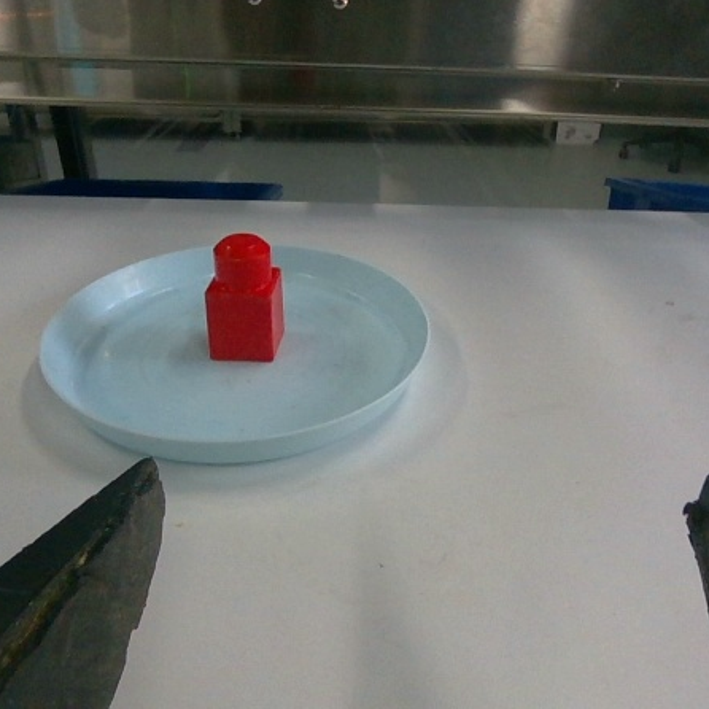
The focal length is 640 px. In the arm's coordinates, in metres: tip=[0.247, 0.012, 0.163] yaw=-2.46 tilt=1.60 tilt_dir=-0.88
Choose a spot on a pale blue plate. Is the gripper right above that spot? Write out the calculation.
Pale blue plate: pixel (139, 390)
Spot straight below the gripper: below the image
Offset right in the image: about -0.120 m
Offset up in the image: about 0.172 m
Image right, in the arm's axes = (cos(yaw), sin(yaw)) = (cos(-2.46), sin(-2.46)) = (-0.777, -0.630)
Image up, in the arm's axes = (-sin(yaw), cos(yaw)) = (0.630, -0.777)
Move = offset right * image right + offset up * image up = -0.120 * (-0.777, -0.630) + 0.172 * (0.630, -0.777) = (0.202, -0.058) m
Goal = tip + move = (0.247, 0.012) + (0.202, -0.058) = (0.449, -0.046) m
Distance to move = sqrt(0.202^2 + (-0.058)^2) = 0.210 m
Lined up (within 0.02 m)? 0.210 >= 0.02, so no
